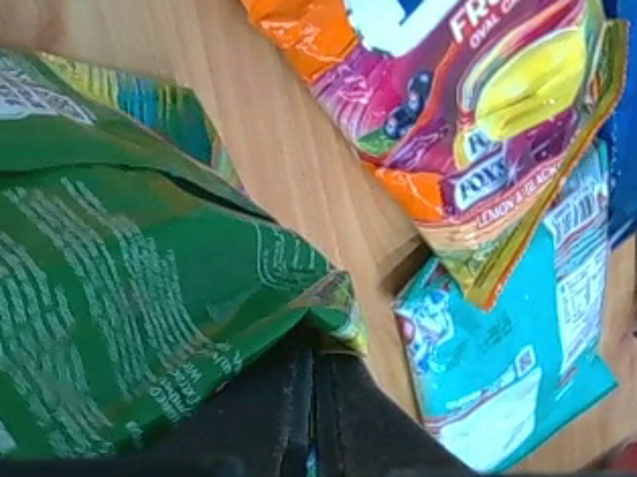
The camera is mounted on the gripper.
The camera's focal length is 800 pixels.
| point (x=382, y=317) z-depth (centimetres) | 32 |
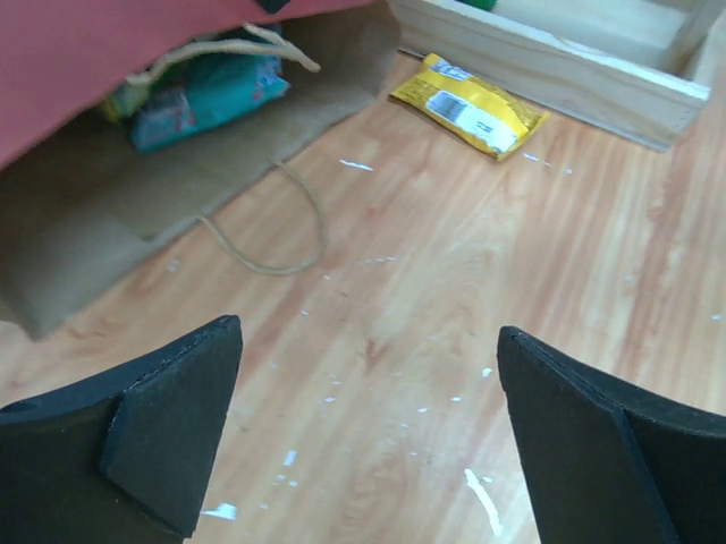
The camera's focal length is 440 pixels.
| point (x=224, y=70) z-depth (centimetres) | 34 |
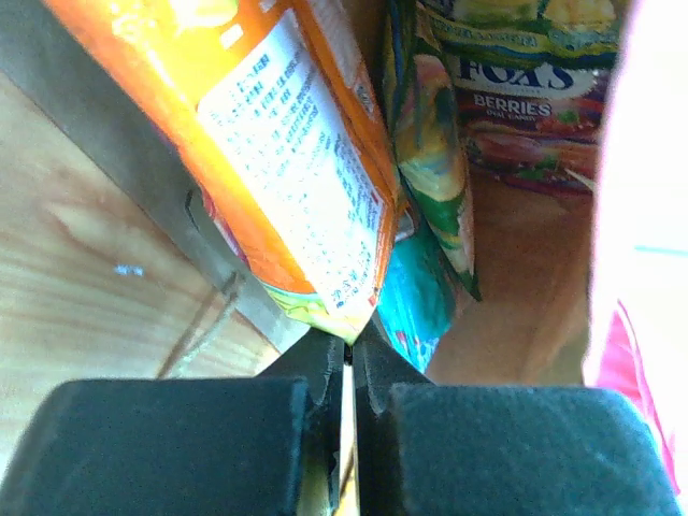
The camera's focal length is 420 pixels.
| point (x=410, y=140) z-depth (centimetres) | 17 |
